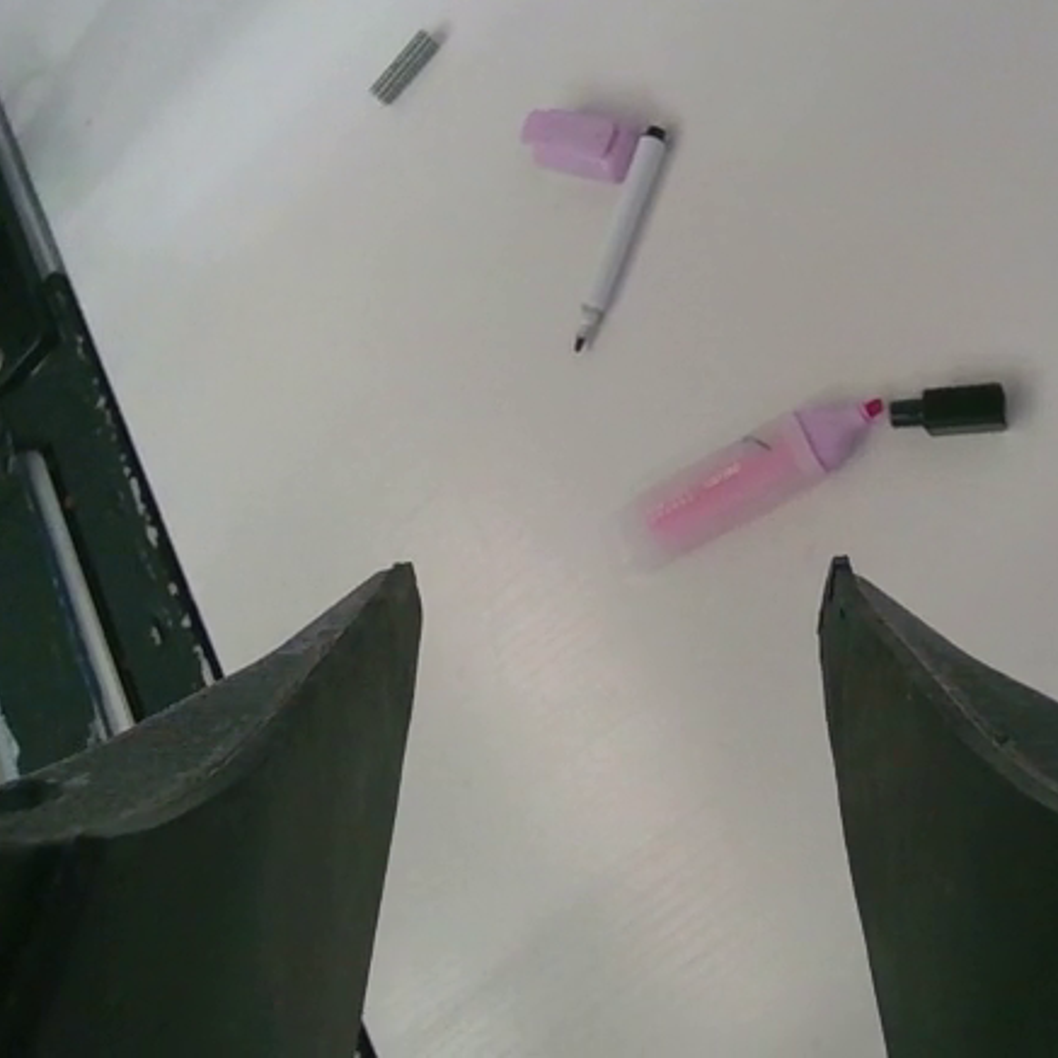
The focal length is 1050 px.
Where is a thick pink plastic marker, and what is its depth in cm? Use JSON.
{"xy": [797, 451], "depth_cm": 33.3}
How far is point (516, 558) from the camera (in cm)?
38.4
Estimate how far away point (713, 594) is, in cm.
34.7
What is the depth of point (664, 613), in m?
0.353
